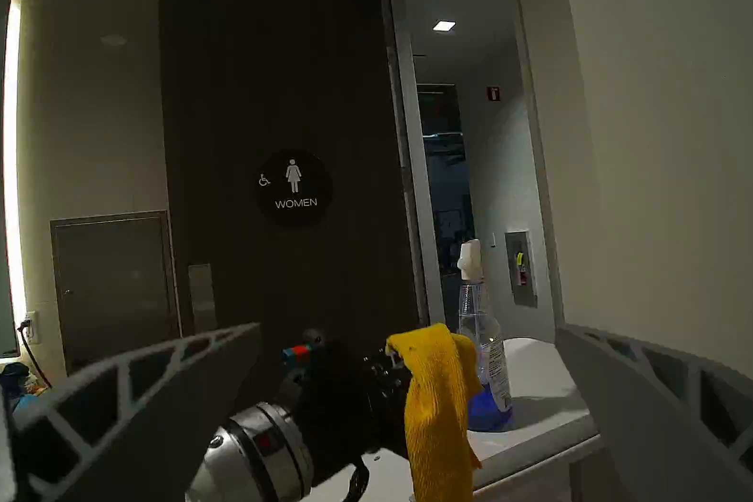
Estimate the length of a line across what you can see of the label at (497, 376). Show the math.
Real size ~ 10.4 cm
Opposite edges: (493, 342), (502, 412)
Size in pixels = sqrt((502 - 493)**2 + (412 - 342)**2) = 71 px
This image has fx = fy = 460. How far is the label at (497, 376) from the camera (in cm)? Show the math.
Depth = focal length * real size / size in pixels = 460 * 10.4 / 71 = 67.4 cm
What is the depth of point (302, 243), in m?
1.75
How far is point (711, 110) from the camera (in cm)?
44.8
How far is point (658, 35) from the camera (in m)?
0.50
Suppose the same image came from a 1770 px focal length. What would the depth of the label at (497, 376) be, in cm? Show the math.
Depth = focal length * real size / size in pixels = 1770 * 10.4 / 71 = 259.3 cm
